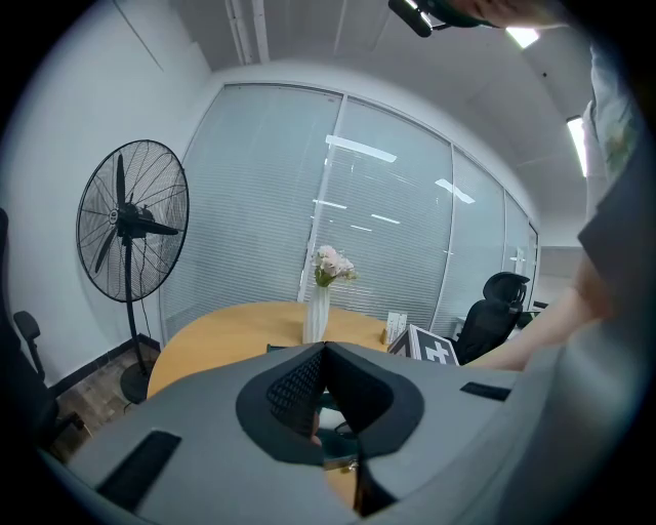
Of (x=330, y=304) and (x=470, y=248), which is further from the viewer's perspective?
(x=470, y=248)

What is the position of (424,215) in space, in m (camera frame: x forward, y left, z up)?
(1.048, -0.736, 0.355)

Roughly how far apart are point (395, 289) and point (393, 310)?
0.154 metres

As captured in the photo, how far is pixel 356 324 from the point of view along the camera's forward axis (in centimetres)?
75.5

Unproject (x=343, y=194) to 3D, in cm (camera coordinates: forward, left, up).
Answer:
(95.9, -10.0, 44.4)

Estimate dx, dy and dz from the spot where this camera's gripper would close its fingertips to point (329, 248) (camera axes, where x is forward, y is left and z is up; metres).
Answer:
(0.378, 0.005, 0.096)

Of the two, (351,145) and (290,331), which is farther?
(351,145)

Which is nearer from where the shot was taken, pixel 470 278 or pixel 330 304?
pixel 330 304

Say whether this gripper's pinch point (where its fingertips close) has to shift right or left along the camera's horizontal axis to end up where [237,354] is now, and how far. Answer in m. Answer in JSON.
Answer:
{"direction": "left", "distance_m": 0.260}

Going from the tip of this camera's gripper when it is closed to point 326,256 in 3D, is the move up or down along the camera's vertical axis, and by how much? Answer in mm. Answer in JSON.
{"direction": "up", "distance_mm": 69}

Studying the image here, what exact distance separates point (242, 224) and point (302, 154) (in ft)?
2.009

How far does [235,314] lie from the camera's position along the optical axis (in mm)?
578

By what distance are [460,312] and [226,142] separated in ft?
7.962

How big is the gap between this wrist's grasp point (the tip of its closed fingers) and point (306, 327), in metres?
0.403

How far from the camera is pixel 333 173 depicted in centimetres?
94.3

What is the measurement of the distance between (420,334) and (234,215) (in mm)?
1087

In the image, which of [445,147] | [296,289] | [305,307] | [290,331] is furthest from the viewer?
[445,147]

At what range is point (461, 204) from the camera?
43.43 inches

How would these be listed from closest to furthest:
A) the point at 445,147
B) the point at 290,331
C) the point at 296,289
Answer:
the point at 290,331 < the point at 296,289 < the point at 445,147

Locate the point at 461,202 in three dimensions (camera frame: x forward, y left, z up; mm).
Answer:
(1102, -1213, 545)

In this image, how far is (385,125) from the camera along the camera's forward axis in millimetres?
969

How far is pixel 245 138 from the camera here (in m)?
0.848

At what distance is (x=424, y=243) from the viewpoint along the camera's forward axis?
3.474 feet

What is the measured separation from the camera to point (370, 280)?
101.5 cm

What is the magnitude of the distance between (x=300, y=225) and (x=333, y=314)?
57.3 centimetres

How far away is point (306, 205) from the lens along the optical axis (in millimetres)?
942

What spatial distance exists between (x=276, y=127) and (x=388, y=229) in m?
1.089
